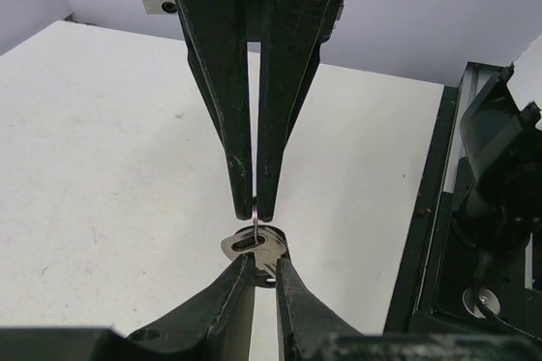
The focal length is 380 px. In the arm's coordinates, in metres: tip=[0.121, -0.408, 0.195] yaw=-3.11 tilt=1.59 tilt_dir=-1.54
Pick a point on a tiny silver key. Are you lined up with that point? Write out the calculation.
Tiny silver key: at (271, 246)
Where the gripper would land if lowered vertically: (264, 264)
Offset right in the image ≈ 0.002 m
Offset up in the image ≈ 0.006 m
Image right, in the arm's axes = (cos(yaw), sin(yaw)) = (cos(-3.11), sin(-3.11)) = (-1.000, -0.032)
Image up, in the arm's axes = (-sin(yaw), cos(yaw)) = (0.032, -1.000)
Move = offset right × image right + offset up × image up = 0.002 × (-1.000, -0.032) + 0.006 × (0.032, -1.000) = (-0.002, -0.006) m
Goal = tip + move = (0.121, -0.408) + (-0.002, -0.006) = (0.119, -0.414) m
Distance to move = √((-0.002)² + (-0.006)²) = 0.006 m
Lined up (within 0.02 m)? 0.006 < 0.02, so yes
